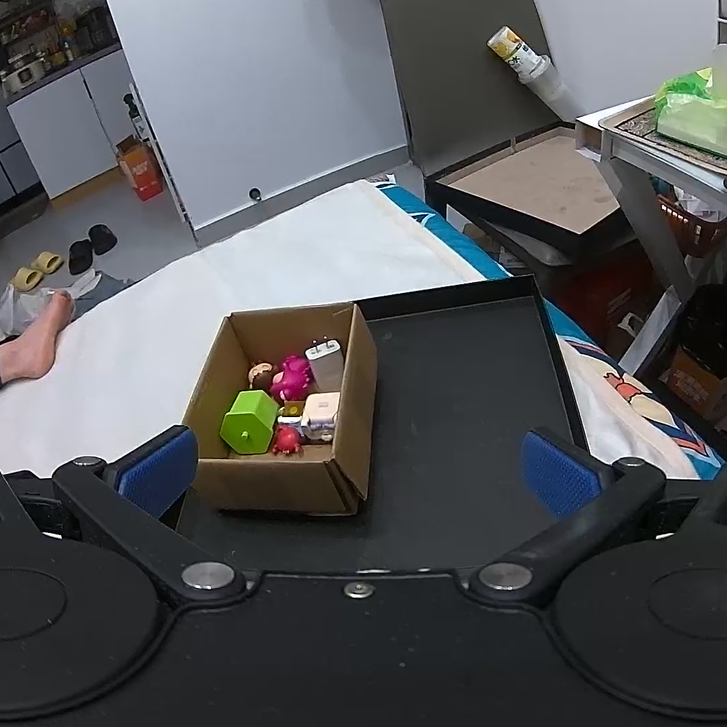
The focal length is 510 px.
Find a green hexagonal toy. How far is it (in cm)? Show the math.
Pixel: (249, 422)
Edge pixels: (224, 414), (273, 429)
Span in pixels = sqrt((273 - 224)^2 + (429 - 414)^2) = 51 px
Physical span ≈ 4.7 cm
Distance = focal length * physical span / span in pixels = 510 * 4.7 / 51 = 47.0 cm
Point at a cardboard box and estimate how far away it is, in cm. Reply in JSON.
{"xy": [276, 479], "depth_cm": 36.7}
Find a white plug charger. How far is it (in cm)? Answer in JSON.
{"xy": [323, 361], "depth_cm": 49.9}
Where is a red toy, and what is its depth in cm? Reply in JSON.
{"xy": [286, 439], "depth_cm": 45.4}
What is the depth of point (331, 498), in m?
0.376
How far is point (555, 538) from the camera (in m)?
0.064
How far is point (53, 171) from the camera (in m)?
2.277
